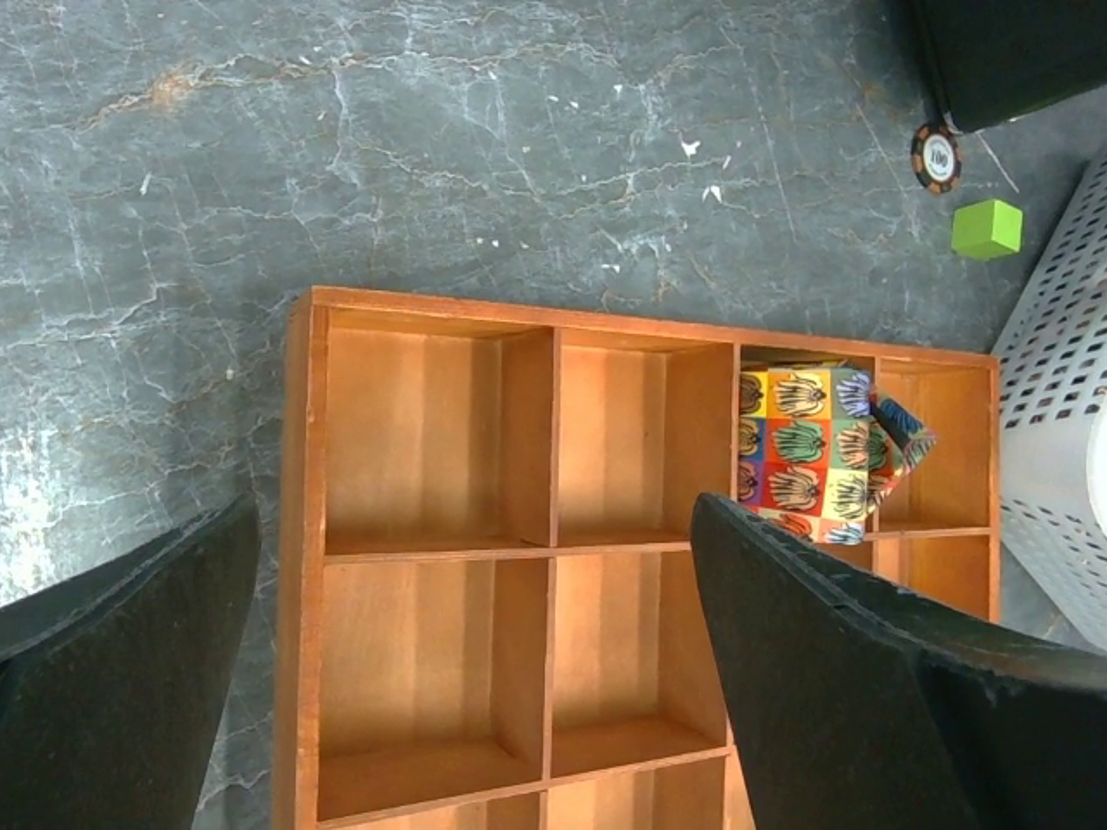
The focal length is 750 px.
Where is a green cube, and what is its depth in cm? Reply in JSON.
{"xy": [988, 220], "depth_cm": 41.7}
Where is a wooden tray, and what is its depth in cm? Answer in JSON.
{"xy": [511, 433], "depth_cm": 30.0}
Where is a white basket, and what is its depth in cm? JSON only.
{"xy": [1100, 294], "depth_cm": 37.7}
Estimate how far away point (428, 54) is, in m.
0.31
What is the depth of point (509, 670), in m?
0.29
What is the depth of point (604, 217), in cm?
33.9
